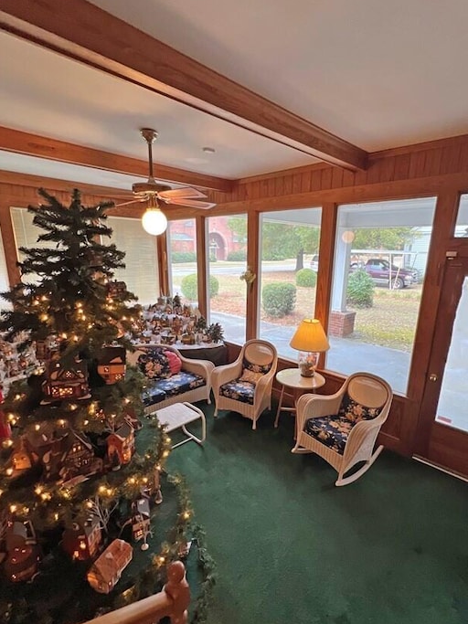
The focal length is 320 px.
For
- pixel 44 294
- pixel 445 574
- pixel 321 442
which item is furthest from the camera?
pixel 321 442

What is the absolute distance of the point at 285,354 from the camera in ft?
14.0

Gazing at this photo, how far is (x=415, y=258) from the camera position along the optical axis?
300 cm

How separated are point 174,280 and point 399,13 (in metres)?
5.15

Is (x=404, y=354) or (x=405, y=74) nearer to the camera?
(x=405, y=74)

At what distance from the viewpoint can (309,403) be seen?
3040 mm

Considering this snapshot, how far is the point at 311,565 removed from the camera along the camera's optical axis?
199cm

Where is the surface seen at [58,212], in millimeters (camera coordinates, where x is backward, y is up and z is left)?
(-1551, 455, 808)

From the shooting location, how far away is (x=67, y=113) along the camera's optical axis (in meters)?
2.45

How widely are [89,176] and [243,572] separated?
4734 millimetres

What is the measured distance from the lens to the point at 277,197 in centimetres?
395

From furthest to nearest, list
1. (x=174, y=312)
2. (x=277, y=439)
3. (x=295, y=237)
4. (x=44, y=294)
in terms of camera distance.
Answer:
1. (x=174, y=312)
2. (x=295, y=237)
3. (x=277, y=439)
4. (x=44, y=294)

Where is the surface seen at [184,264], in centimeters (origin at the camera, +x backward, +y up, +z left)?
(-572, 81, 86)

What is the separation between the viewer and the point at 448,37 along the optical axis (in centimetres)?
140

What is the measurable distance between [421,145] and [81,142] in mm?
3038

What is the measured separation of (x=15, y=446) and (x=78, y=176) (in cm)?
399

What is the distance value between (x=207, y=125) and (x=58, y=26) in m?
1.34

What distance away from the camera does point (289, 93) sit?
201 cm

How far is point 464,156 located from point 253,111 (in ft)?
5.97

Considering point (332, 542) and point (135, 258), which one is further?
point (135, 258)

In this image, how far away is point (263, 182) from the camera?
409 centimetres

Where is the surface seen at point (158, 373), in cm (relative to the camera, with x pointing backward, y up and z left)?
(-381, -74, 89)

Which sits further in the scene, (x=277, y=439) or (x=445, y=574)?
(x=277, y=439)
